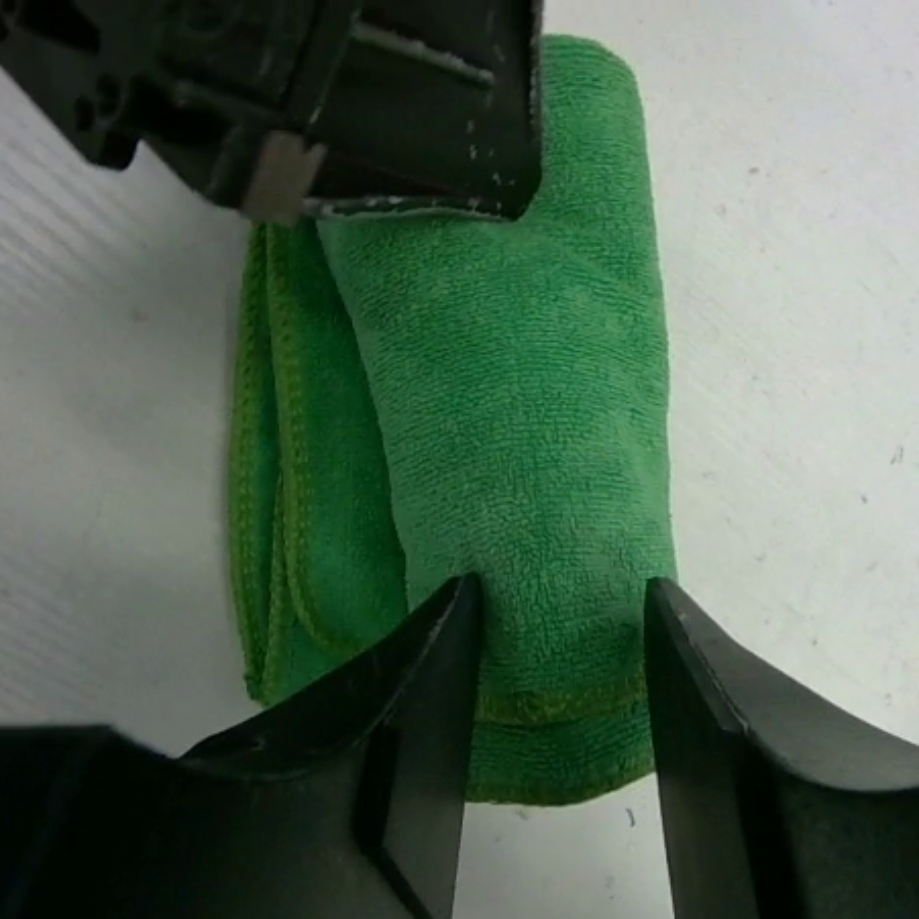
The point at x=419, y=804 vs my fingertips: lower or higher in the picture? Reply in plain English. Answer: The point at x=419, y=804 is lower in the picture.
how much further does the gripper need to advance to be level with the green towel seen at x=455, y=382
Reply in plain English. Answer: 31 mm or so.
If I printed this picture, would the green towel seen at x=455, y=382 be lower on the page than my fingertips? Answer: No.
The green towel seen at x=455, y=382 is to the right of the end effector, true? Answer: No
